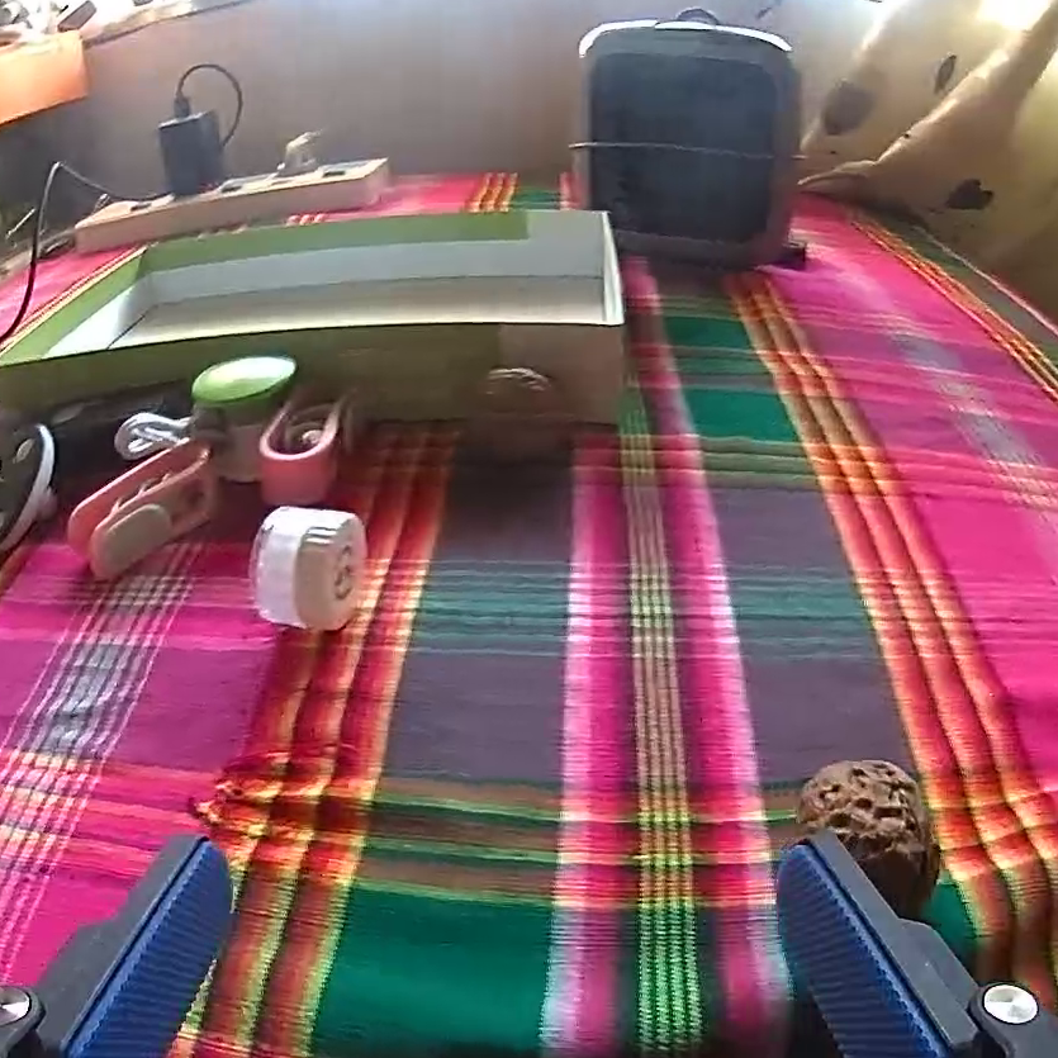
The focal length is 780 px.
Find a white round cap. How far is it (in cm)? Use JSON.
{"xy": [311, 568], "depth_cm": 16.3}
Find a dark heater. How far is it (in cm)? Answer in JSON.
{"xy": [688, 140], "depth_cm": 31.9}
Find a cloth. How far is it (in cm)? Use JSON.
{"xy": [248, 798], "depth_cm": 14.6}
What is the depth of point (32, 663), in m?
0.177
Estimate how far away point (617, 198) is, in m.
0.351
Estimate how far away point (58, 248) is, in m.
0.549
